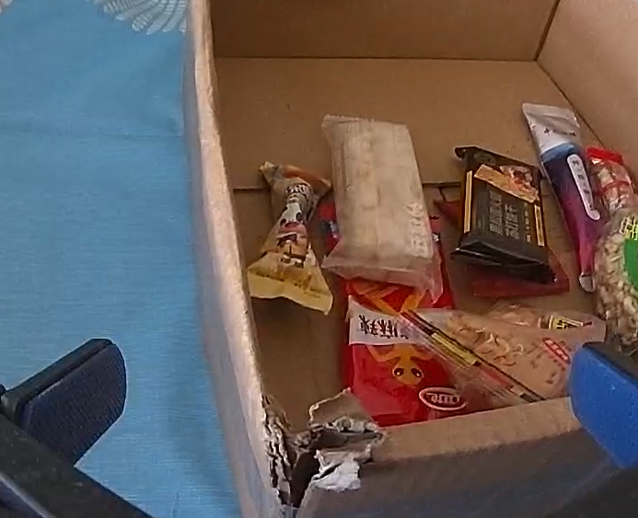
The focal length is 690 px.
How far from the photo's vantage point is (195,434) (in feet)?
0.994

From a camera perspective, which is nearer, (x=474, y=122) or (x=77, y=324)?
(x=77, y=324)

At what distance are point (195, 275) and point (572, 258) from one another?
21.0 centimetres

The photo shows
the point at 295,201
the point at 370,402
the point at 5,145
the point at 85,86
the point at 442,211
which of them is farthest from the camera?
the point at 85,86

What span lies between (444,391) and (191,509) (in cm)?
12.0

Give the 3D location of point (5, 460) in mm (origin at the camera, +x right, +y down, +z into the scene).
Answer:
(-39, 26, 78)

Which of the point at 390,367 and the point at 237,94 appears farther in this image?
the point at 237,94

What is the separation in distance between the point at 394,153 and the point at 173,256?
5.27 inches

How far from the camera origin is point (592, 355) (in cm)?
12.2

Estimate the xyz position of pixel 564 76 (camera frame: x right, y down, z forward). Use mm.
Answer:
(185, -135, 479)

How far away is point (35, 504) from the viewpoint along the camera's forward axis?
6.9cm

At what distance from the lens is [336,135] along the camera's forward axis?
37.4 cm

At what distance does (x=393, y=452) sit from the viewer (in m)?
0.173

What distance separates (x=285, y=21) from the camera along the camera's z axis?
0.448 meters

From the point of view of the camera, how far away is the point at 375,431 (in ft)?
0.554

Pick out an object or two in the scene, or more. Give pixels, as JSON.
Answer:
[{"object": "cardboard box", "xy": [225, 83]}]

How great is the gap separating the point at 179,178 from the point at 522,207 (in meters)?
0.206

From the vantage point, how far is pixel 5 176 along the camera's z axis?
394mm
